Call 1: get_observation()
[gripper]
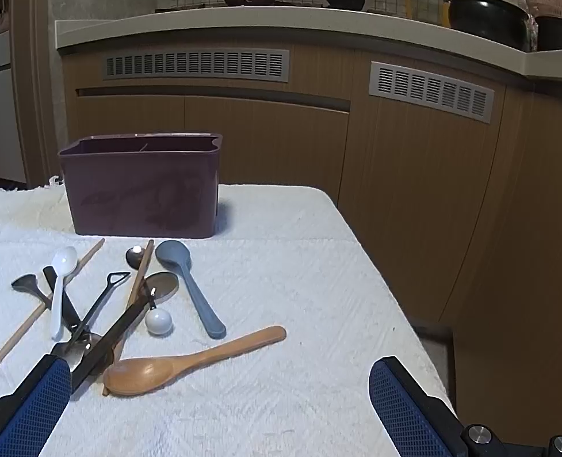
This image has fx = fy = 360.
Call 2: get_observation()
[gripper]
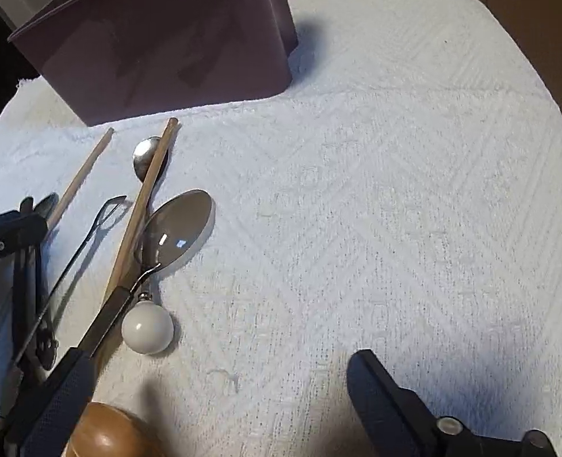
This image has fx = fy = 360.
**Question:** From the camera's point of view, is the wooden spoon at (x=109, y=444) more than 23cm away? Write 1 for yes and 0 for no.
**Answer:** 0

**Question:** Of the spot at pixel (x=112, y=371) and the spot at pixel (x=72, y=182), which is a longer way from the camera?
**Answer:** The spot at pixel (x=72, y=182)

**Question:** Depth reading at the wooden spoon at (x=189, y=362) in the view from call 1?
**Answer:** 23.6cm

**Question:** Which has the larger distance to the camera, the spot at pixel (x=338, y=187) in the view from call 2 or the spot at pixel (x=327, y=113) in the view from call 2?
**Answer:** The spot at pixel (x=327, y=113) in the view from call 2

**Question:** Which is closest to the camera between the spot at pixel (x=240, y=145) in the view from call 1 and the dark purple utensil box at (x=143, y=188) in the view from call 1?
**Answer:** The dark purple utensil box at (x=143, y=188) in the view from call 1

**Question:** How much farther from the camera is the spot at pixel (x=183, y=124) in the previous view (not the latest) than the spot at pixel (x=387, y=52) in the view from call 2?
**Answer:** 72.6cm

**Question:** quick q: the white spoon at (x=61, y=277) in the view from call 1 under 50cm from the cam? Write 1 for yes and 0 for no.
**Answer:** 1

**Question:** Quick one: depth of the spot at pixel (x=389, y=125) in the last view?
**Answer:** 17.9cm

